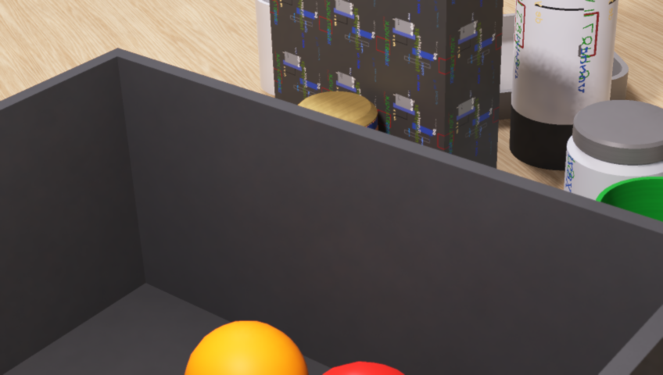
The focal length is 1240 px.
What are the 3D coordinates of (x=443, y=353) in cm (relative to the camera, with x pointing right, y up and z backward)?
(6.2, -9.2, -68.7)

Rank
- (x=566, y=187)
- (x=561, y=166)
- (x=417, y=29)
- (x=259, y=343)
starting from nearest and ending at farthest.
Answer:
(x=259, y=343) < (x=417, y=29) < (x=566, y=187) < (x=561, y=166)

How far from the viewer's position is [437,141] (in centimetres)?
76.1

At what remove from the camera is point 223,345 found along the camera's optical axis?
0.665 metres

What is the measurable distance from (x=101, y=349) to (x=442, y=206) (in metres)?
0.260

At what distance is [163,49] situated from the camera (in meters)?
1.196

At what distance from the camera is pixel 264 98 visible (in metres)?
0.700

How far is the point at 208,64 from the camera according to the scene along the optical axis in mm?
1162

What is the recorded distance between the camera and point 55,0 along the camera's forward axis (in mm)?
1320

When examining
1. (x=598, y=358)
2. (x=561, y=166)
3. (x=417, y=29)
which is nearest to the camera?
(x=598, y=358)

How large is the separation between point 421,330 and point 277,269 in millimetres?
105

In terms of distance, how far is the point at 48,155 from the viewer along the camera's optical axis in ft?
2.419

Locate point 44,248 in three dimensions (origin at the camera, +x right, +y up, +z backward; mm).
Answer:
(-175, -37, -756)

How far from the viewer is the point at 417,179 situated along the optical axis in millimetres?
645

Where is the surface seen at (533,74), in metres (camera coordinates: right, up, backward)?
(0.152, 0.085, -0.936)

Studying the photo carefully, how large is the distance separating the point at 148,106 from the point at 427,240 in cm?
20.7

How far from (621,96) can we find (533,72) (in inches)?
6.31

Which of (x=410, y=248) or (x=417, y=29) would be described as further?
(x=417, y=29)

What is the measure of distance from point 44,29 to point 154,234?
0.508 m

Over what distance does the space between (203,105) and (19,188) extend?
11.8 cm

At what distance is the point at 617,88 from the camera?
105.4cm

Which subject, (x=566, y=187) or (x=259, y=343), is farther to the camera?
(x=566, y=187)

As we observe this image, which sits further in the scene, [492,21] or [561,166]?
[561,166]
